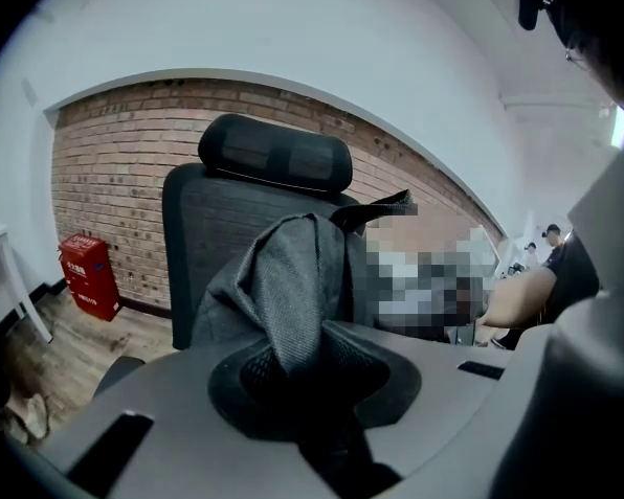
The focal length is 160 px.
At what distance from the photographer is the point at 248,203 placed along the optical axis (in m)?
0.346

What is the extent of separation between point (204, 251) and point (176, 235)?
7.9cm

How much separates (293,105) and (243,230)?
68.2cm

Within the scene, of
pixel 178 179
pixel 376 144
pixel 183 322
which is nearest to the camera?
pixel 178 179

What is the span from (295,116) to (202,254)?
2.376 feet

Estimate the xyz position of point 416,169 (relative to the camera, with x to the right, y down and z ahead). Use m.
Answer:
(0.691, -0.520, 0.870)

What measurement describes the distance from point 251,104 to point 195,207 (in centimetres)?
61.5

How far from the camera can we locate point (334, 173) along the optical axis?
1.148ft

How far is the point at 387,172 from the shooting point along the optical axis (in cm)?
83.4

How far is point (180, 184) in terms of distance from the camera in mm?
284

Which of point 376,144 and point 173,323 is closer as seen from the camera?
point 173,323

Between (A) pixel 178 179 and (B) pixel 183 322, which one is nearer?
(A) pixel 178 179

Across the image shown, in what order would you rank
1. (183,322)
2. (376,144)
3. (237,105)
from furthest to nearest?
(376,144) → (237,105) → (183,322)

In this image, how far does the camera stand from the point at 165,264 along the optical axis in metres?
0.725

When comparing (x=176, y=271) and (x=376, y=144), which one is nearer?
(x=176, y=271)

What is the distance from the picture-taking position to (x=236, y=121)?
0.903 ft

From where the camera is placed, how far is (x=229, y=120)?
0.266 metres

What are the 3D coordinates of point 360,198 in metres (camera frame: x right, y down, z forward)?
(0.281, -0.295, 0.865)

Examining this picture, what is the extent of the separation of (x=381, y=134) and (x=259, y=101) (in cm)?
66.4

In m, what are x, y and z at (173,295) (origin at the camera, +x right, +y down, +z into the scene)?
(-0.343, 0.118, 0.308)

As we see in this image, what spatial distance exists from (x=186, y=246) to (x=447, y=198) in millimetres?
1634

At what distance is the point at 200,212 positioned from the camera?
0.312 metres

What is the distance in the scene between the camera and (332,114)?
2.089ft
